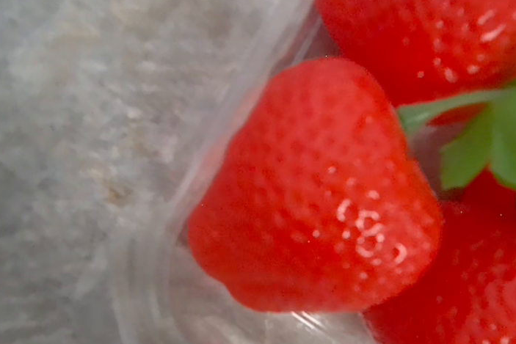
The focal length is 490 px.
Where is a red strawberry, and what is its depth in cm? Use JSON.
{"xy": [315, 221], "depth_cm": 7.2}
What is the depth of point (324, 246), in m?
0.07
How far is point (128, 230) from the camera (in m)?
0.09
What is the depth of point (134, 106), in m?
0.09
